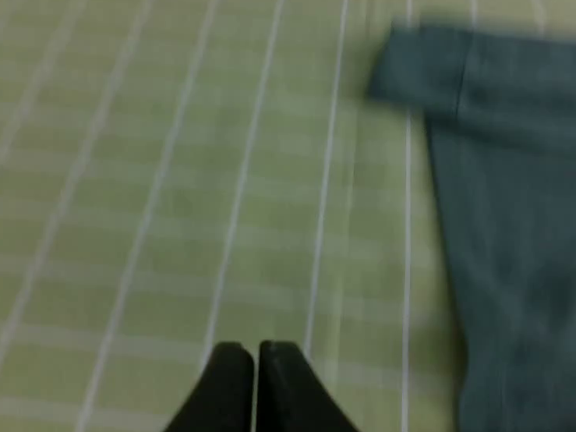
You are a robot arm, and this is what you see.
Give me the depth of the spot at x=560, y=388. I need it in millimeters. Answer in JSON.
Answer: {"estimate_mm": 341}
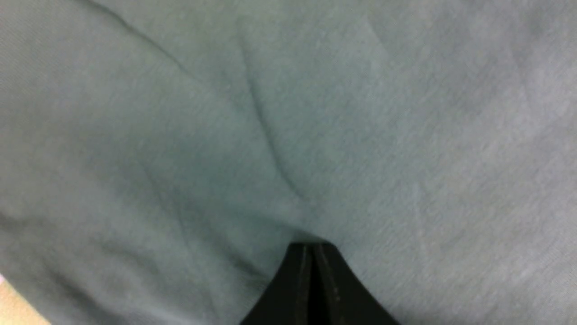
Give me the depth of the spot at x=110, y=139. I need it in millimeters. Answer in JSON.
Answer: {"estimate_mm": 110}
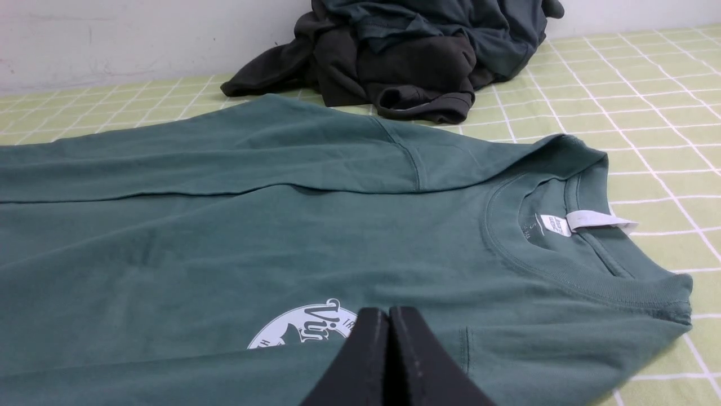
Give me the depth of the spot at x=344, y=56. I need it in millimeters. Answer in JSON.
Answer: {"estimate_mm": 632}
